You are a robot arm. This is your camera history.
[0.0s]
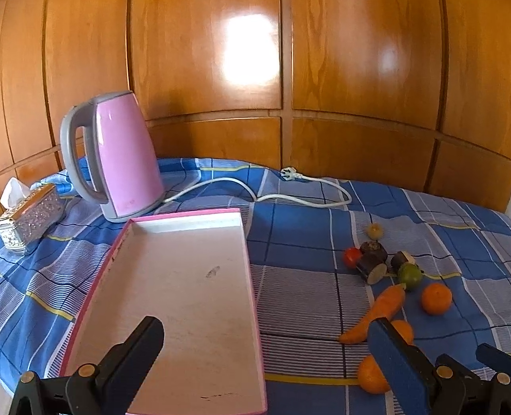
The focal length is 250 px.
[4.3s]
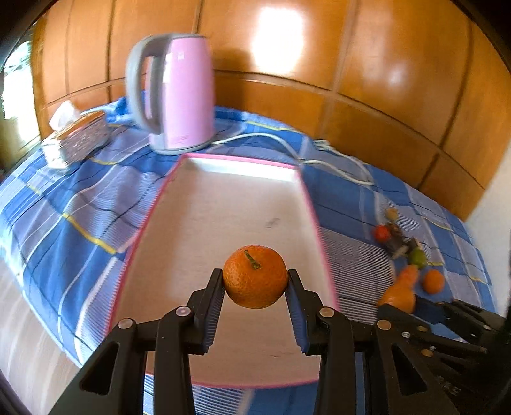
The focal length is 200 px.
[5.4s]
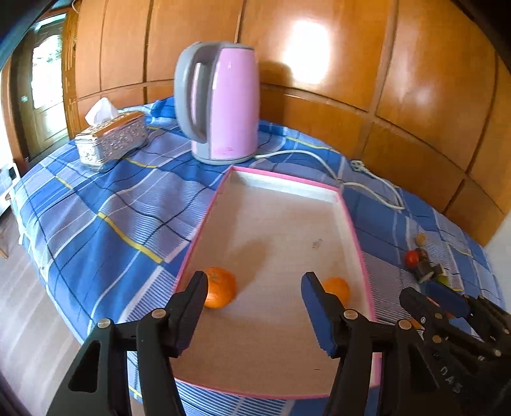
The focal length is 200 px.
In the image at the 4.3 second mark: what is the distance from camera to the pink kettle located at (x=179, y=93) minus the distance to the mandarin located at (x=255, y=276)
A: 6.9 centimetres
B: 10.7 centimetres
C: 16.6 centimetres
C: 16.6 centimetres
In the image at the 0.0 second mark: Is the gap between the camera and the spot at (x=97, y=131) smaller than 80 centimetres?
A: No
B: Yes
B: Yes
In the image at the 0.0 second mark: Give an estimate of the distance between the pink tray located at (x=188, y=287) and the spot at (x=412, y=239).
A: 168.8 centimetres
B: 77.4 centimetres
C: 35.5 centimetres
C: 35.5 centimetres
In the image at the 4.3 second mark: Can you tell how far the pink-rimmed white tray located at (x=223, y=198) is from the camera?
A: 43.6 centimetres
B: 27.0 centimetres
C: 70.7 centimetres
B: 27.0 centimetres
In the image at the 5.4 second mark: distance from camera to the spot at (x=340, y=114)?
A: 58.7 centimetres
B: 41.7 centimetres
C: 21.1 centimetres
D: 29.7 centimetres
B: 41.7 centimetres
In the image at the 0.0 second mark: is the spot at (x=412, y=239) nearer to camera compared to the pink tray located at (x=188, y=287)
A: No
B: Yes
A: No
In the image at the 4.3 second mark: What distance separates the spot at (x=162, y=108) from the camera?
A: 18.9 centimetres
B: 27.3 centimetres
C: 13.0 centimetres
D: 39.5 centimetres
B: 27.3 centimetres
